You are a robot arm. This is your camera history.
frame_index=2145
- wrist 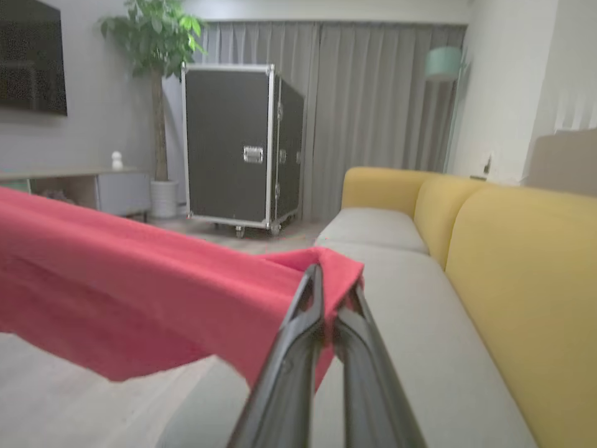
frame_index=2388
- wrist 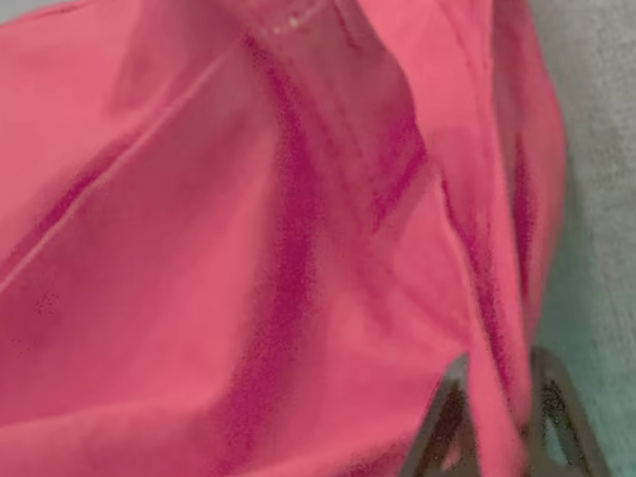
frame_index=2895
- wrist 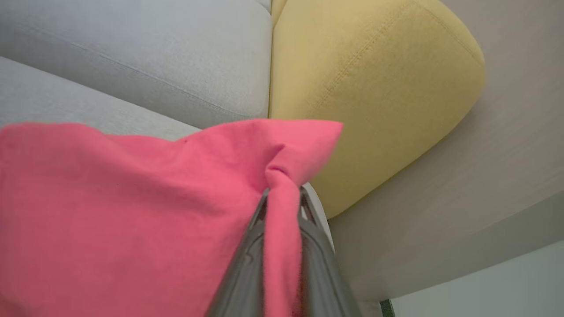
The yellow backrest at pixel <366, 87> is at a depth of 1.2 feet.
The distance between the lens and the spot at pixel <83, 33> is 1.2 feet.
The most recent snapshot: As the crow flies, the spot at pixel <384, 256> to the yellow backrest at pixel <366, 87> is 1.3 feet.
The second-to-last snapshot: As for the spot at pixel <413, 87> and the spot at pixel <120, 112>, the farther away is the spot at pixel <120, 112>.
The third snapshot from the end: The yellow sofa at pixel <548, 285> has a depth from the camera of 1.6 feet.
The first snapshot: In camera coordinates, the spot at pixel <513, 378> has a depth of 1.7 feet.
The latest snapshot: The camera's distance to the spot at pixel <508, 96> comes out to 1.3 feet.
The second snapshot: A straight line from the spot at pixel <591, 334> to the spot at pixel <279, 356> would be 0.2 feet long.
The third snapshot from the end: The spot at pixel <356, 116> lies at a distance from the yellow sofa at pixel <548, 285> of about 9.9 feet.
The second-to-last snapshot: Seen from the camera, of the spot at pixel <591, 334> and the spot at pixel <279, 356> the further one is the spot at pixel <279, 356>.
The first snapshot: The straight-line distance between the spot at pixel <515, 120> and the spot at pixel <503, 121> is 0.6 feet.
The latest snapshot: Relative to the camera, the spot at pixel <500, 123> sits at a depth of 1.3 feet.
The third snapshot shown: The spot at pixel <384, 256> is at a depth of 1.7 feet.
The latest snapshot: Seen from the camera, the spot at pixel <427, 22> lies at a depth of 1.1 feet.
